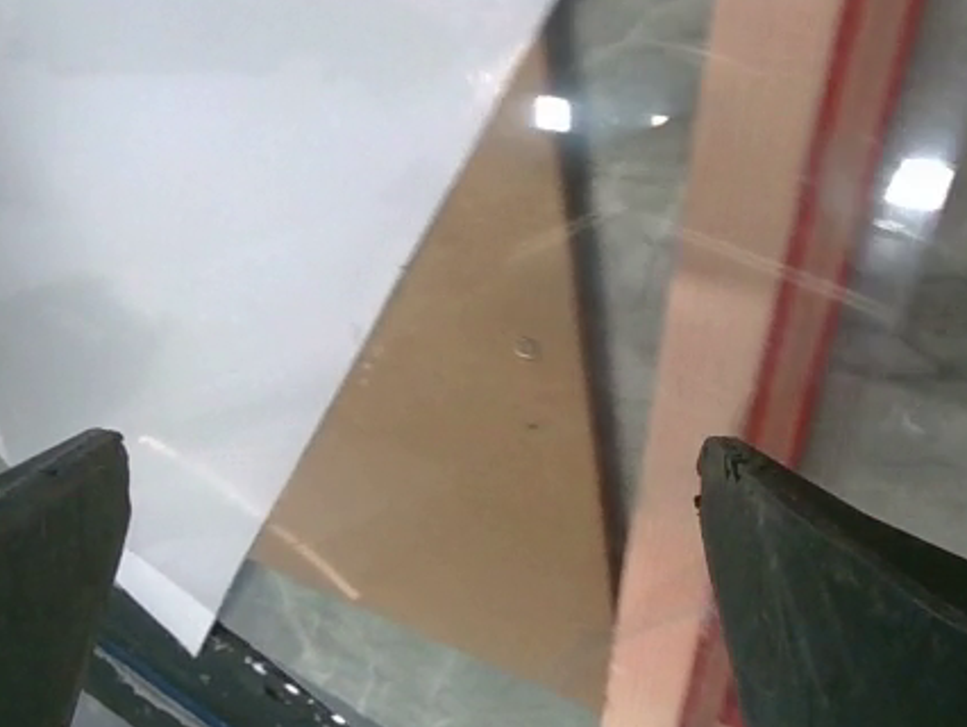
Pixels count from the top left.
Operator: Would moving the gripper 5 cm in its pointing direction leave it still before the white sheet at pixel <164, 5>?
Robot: Yes
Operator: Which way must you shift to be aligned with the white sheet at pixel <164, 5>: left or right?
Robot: Left
